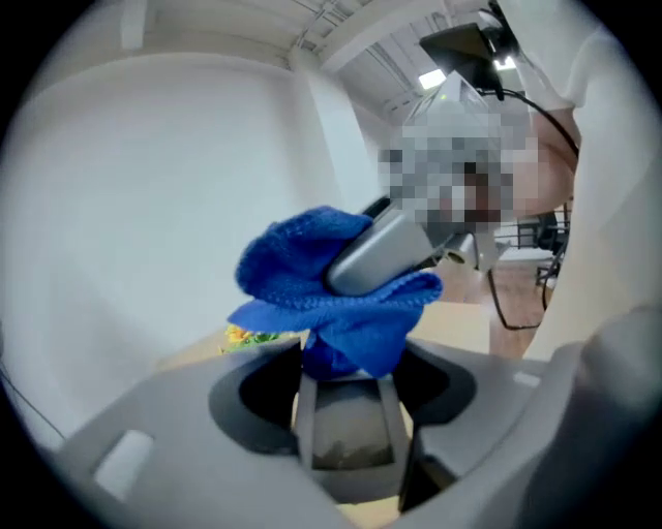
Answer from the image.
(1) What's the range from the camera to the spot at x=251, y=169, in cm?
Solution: I'd estimate 78.2cm.
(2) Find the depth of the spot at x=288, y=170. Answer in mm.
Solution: I'd say 936mm.
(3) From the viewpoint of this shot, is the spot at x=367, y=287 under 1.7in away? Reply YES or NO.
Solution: NO
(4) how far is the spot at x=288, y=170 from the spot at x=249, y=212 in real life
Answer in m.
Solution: Just about 0.398m.
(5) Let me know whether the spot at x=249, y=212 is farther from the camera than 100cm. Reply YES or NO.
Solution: NO
